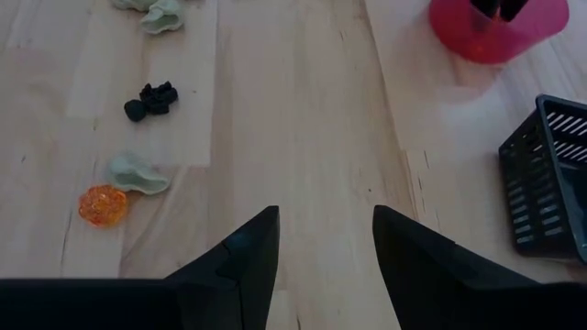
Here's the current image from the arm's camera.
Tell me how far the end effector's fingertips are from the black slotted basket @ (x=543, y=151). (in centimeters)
17.0 cm

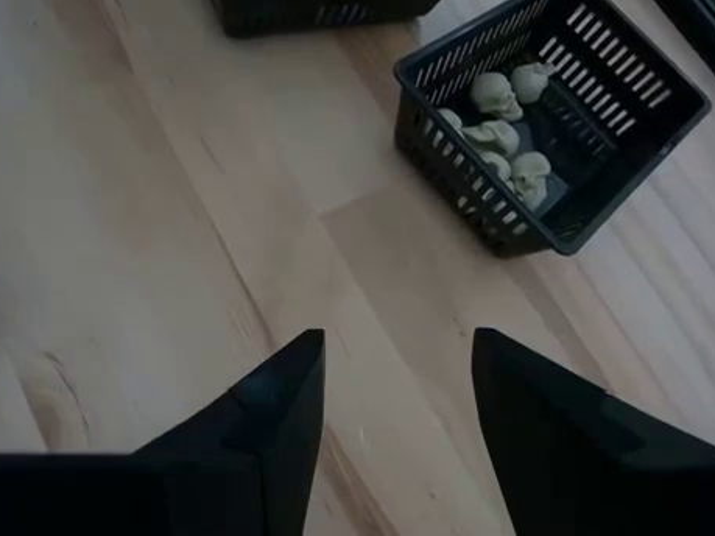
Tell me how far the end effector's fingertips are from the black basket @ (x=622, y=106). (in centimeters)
26.6 cm

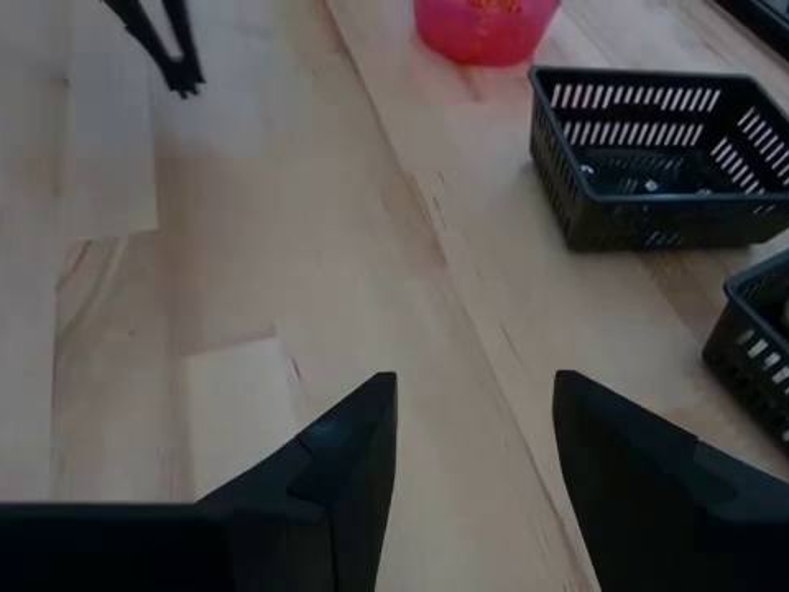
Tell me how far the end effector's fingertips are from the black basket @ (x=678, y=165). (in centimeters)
31.1 cm

